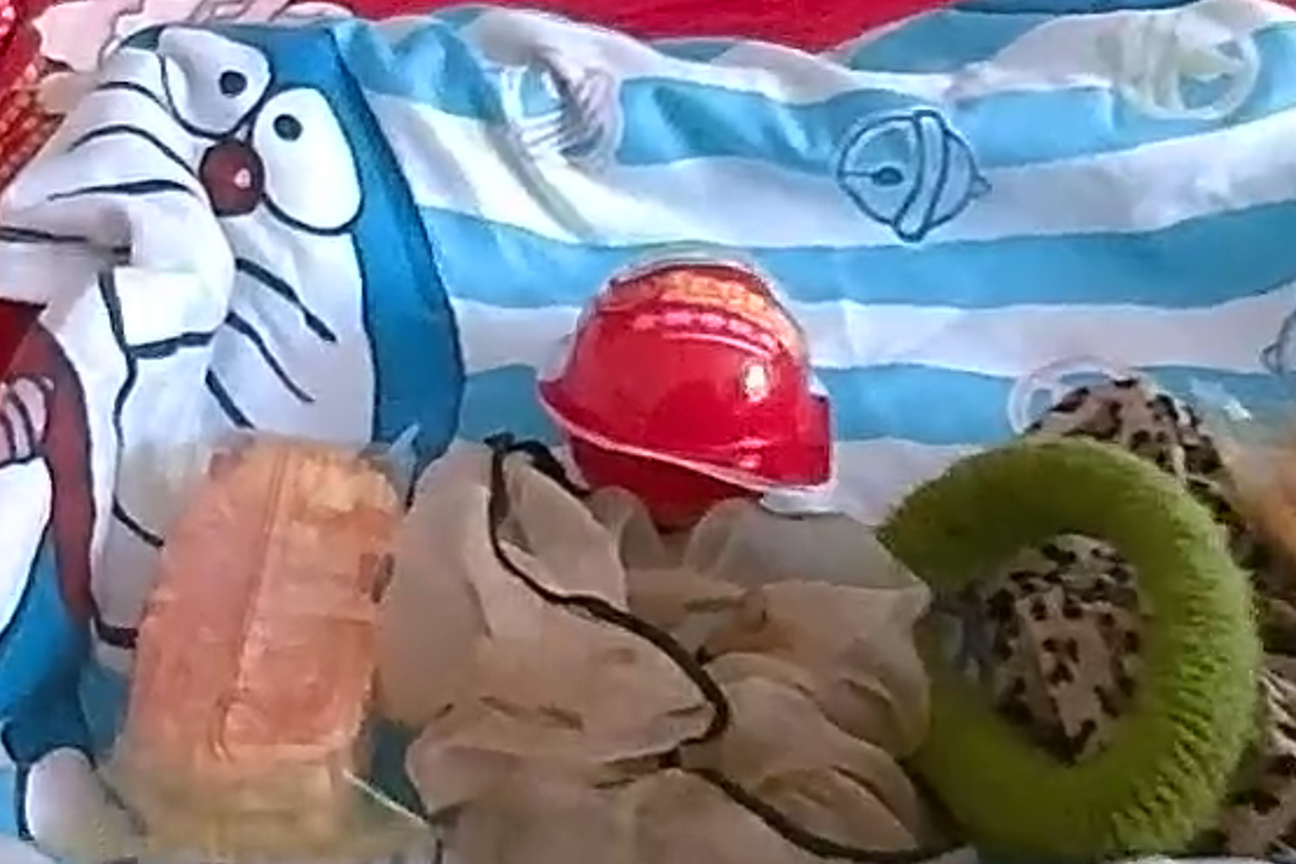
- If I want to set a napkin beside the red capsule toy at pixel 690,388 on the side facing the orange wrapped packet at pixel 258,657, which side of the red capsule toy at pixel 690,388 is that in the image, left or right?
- left
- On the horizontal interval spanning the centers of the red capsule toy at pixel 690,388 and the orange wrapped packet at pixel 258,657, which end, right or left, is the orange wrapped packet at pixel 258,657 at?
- left
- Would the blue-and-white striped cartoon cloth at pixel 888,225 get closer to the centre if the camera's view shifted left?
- no
